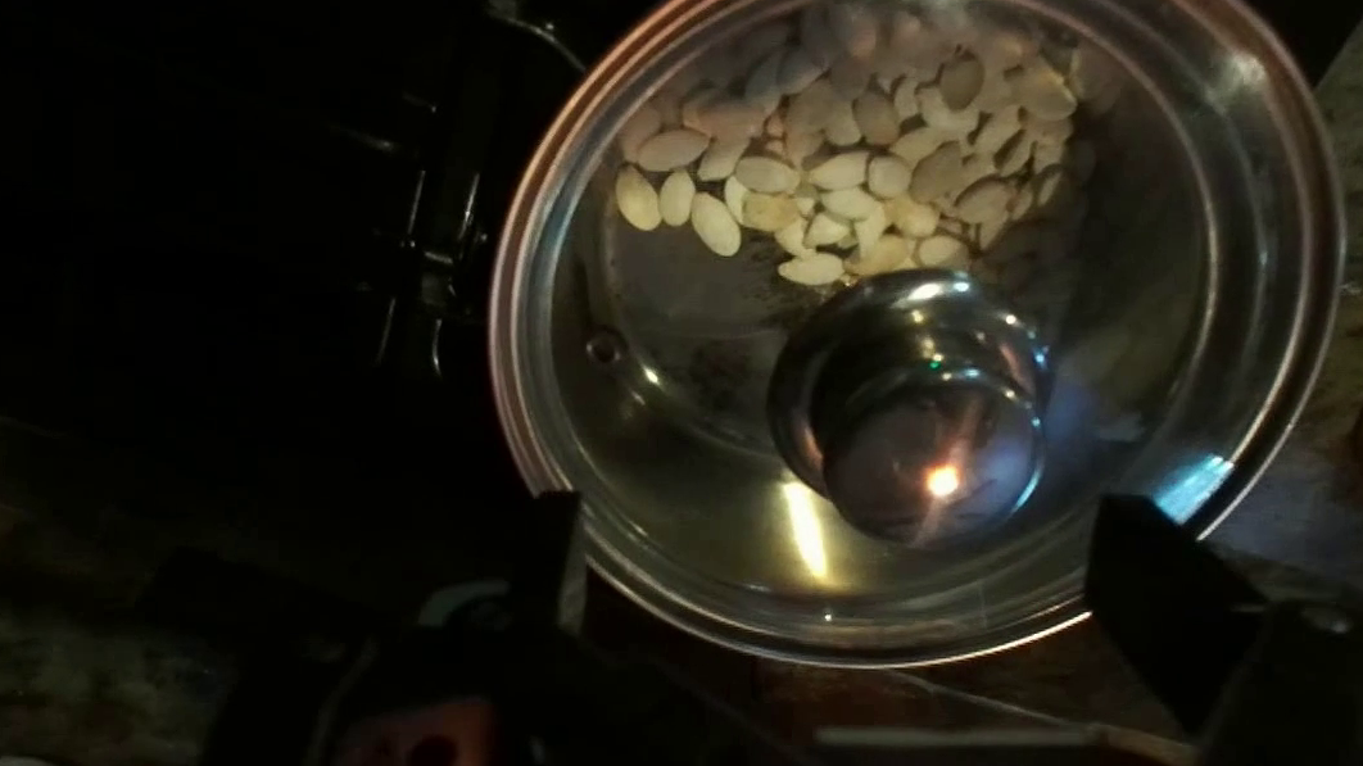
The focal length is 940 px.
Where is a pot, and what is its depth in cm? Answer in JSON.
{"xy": [810, 95], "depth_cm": 27.6}
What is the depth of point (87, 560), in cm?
37.8
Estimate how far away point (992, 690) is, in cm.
47.6
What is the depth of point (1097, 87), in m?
0.263
